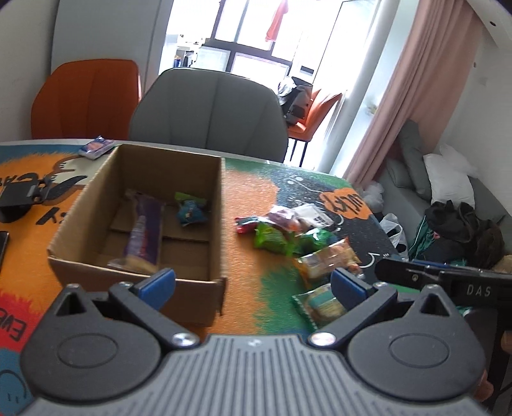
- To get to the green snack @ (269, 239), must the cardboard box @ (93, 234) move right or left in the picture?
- right
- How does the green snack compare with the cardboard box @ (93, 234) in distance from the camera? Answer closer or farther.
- farther
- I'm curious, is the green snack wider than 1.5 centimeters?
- yes
